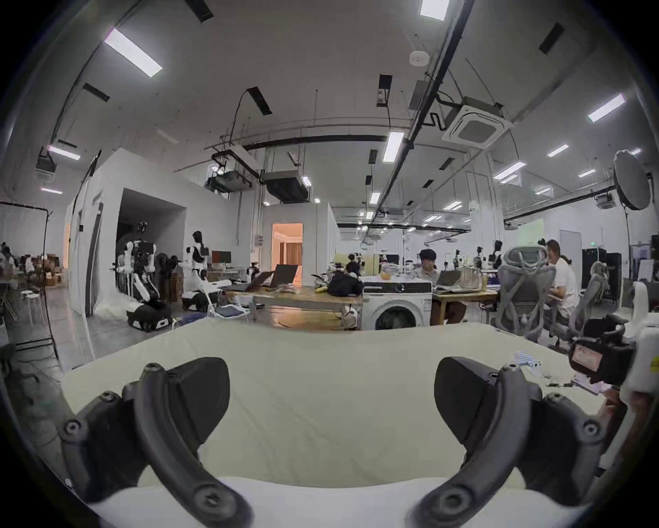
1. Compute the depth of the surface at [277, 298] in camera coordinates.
roughly 130.4 centimeters
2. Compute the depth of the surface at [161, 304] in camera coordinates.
roughly 206.6 centimeters
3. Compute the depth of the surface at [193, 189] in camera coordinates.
roughly 414.5 centimeters
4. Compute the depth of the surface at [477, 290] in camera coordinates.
roughly 141.6 centimeters
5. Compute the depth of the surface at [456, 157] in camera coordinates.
roughly 587.3 centimeters
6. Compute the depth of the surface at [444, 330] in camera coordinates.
roughly 108.9 centimeters
